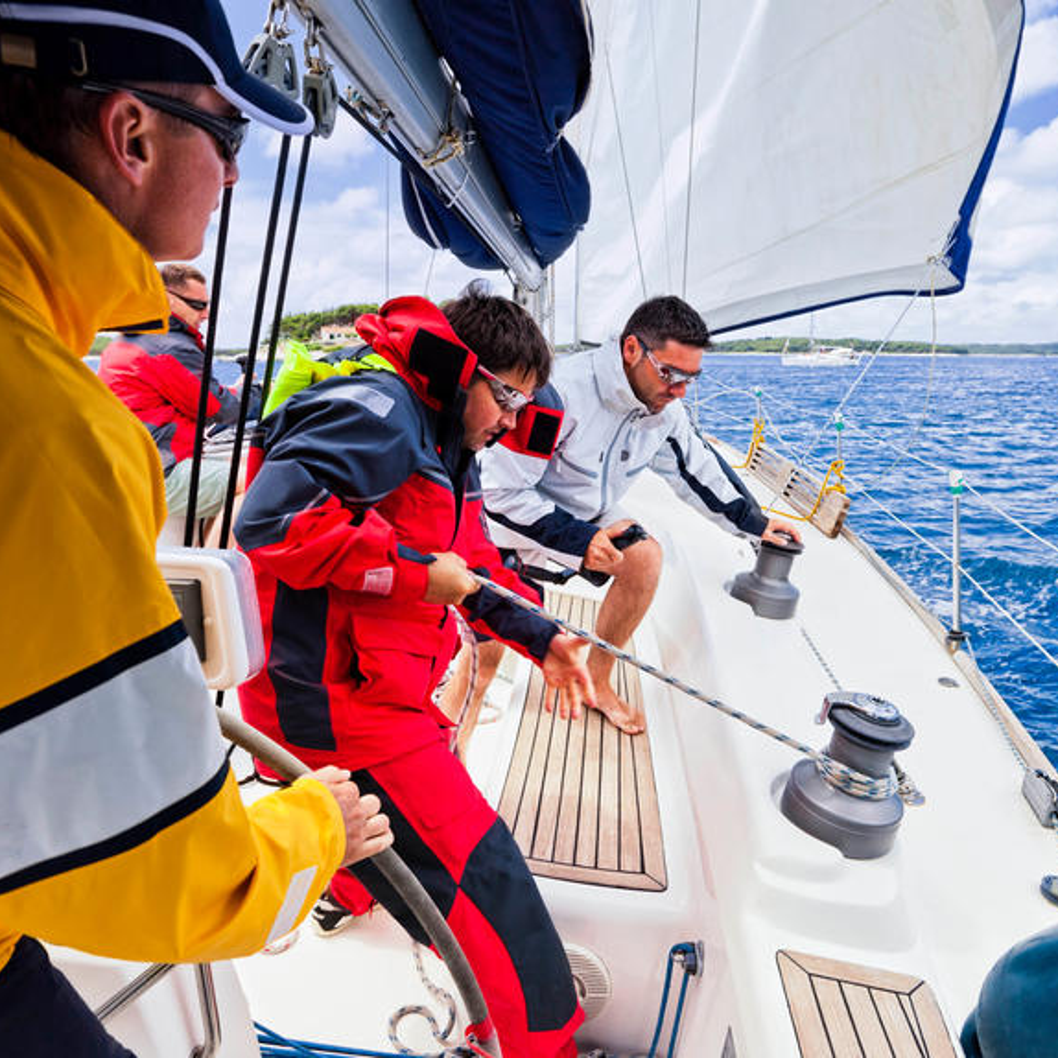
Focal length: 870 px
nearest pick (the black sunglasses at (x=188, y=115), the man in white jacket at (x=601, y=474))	black sunglasses
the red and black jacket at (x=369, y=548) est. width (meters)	0.5
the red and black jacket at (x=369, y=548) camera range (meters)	1.3
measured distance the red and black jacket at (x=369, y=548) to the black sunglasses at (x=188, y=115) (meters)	0.7
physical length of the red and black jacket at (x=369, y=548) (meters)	0.7
